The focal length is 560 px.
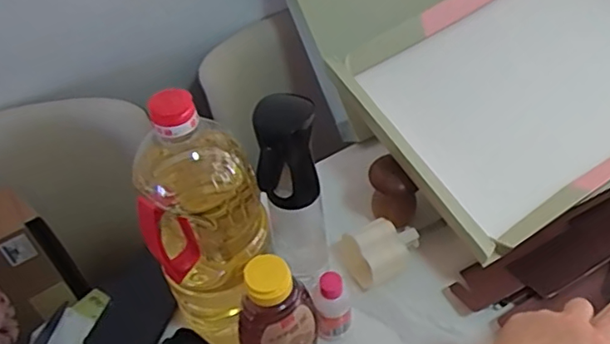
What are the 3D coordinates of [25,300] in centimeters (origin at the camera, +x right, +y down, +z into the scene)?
(-36.0, 16.6, 73.2)

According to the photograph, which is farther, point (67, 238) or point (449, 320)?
point (67, 238)

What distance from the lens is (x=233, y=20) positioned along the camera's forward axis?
0.936 m

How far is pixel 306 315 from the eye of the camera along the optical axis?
519 mm

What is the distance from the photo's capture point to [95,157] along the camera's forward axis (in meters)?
0.779

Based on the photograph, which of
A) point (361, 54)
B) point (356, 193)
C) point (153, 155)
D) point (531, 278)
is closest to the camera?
point (153, 155)

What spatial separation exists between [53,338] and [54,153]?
0.793ft

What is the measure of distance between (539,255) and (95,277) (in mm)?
590

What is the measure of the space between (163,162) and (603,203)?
508 millimetres

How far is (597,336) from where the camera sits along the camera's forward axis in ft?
1.378

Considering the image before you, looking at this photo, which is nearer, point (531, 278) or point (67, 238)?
point (531, 278)

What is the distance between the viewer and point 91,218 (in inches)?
31.85

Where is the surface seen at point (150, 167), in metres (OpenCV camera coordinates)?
(-0.135, -0.004, 0.496)

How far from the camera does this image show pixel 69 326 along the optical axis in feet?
2.379

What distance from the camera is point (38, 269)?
724 millimetres

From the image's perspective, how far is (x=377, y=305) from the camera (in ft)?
2.022

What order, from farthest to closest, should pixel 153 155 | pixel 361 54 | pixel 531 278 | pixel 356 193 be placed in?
pixel 356 193 → pixel 361 54 → pixel 531 278 → pixel 153 155

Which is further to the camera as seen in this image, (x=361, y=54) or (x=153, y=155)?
(x=361, y=54)

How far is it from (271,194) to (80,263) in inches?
16.48

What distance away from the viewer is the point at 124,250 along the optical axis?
825 millimetres

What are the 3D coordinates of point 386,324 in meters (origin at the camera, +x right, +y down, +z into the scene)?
(0.088, 0.165, 0.606)

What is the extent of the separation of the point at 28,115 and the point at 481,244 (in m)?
0.594

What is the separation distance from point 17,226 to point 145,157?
11.56 inches
